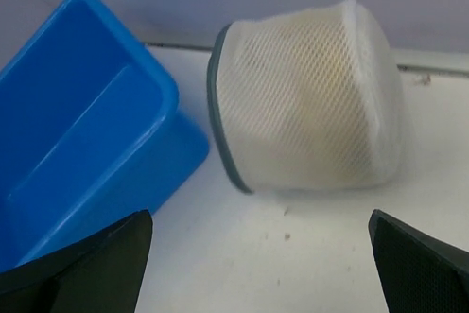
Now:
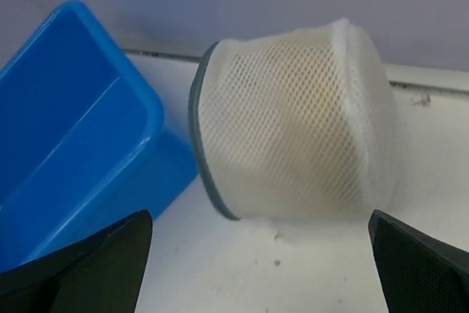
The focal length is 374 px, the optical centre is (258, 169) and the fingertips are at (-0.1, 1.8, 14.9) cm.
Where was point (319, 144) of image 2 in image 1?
[332, 112]
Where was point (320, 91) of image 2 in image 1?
[332, 62]
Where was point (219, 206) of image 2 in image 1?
[235, 178]
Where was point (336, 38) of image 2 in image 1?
[346, 14]
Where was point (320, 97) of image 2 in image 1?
[332, 68]
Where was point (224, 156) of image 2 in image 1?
[241, 127]
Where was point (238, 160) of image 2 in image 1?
[254, 131]
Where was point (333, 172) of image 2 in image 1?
[345, 139]
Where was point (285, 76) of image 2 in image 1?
[299, 50]
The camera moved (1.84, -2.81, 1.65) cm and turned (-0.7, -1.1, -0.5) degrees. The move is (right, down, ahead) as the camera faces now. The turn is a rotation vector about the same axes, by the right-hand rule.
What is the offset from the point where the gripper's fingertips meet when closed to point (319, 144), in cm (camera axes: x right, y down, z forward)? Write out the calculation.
Same point in image 1: (332, 112)
Lens distortion: small
Corrected for the turn = (332, 112) rotated by (0.7, 1.1, 0.5) degrees = (340, 108)
Parallax in y = 108 - 144 = -36 px
Pixels from centre = 108 - 169 = -61 px
Depth = (focal length * move down - pixels from centre * move ahead) / parallax = (374 * (-2.81) - (-61) * 1.65) / (-36) = (-1050.94 - (-100.65)) / (-36) = -950.29 / (-36) = 26.4 cm
Right of the camera = (x - centre x) * depth / focal length = (319 - 258) * 26.4 / 374 = 4.3 cm
Down from the camera = (y - centre y) * depth / focal length = (144 - 169) * 26.4 / 374 = -1.8 cm
Offset = (right, down, depth) - fingertips = (4.3, -1.8, 26.4) - (-0.1, 1.8, 14.9) = (4.4, -3.6, 11.5) cm
Is that point where the fingertips would close? no
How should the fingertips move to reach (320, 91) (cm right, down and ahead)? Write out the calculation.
Same point in image 1: (332, 62)
Lens distortion: small
Corrected for the turn = (332, 62) rotated by (0.7, 1.1, 0.5) degrees = (341, 57)
Parallax in y = 57 - 91 = -34 px
Pixels from centre = 57 - 169 = -112 px
Depth = (focal length * move down - pixels from centre * move ahead) / parallax = (374 * (-2.81) - (-112) * 1.65) / (-34) = (-1050.94 - (-184.8)) / (-34) = -866.14 / (-34) = 25.5 cm
Right of the camera = (x - centre x) * depth / focal length = (320 - 258) * 25.5 / 374 = 4.2 cm
Down from the camera = (y - centre y) * depth / focal length = (91 - 169) * 25.5 / 374 = -5.3 cm
Offset = (right, down, depth) - fingertips = (4.2, -5.3, 25.5) - (-0.1, 1.8, 14.9) = (4.3, -7.1, 10.6) cm
Is that point where the fingertips would close? no
